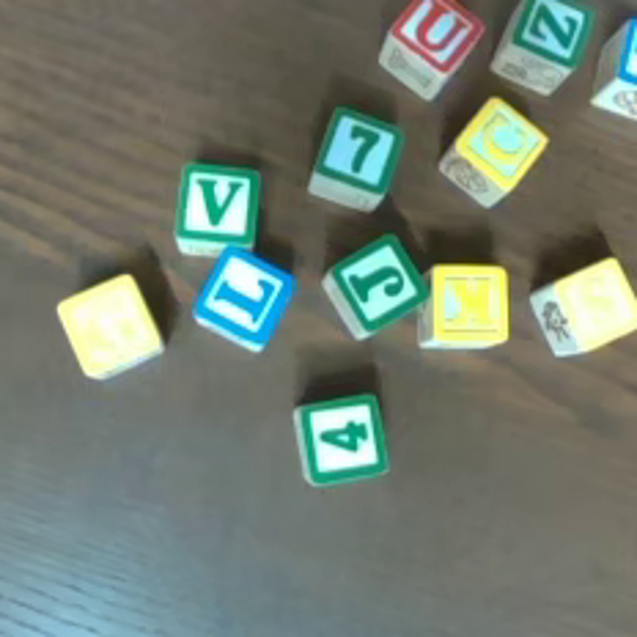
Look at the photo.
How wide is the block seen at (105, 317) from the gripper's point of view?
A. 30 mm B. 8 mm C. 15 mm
A

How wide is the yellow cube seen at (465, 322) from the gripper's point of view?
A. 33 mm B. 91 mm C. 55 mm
A

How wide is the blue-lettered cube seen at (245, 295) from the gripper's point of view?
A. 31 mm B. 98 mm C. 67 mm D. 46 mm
A

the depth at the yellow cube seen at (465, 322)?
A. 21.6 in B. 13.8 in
B

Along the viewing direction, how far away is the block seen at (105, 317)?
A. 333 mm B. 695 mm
A

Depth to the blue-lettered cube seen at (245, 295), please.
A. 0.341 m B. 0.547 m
A

